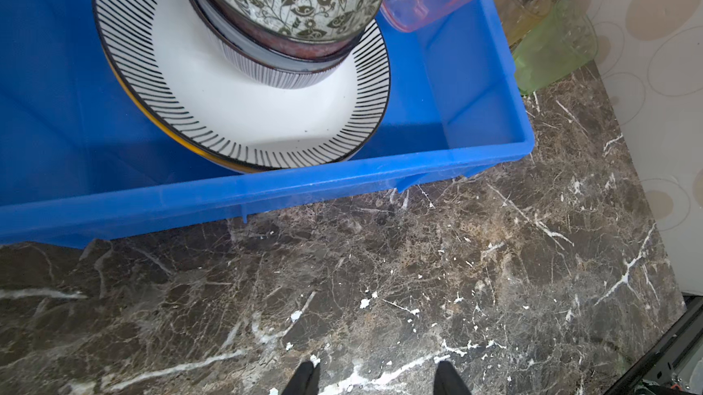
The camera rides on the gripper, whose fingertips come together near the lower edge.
Which gripper-frame move puts the fingers right at the leaf-patterned bowl @ [303, 15]?
a. right by 5.0 cm / up by 12.5 cm / forward by 18.6 cm
b. left by 5.0 cm / down by 12.5 cm / forward by 18.6 cm
c. left by 5.0 cm / up by 12.5 cm / forward by 18.6 cm
d. right by 5.0 cm / down by 12.5 cm / forward by 18.6 cm
Answer: c. left by 5.0 cm / up by 12.5 cm / forward by 18.6 cm
left shift needed to align gripper with the blue plastic bin @ [88, 175]?
a. Yes
b. No
Answer: a. Yes
how far till the fingertips are even with the blue plastic bin @ [88, 175]
a. 43.7 cm
b. 7.0 cm
c. 12.9 cm
d. 23.7 cm
Answer: c. 12.9 cm
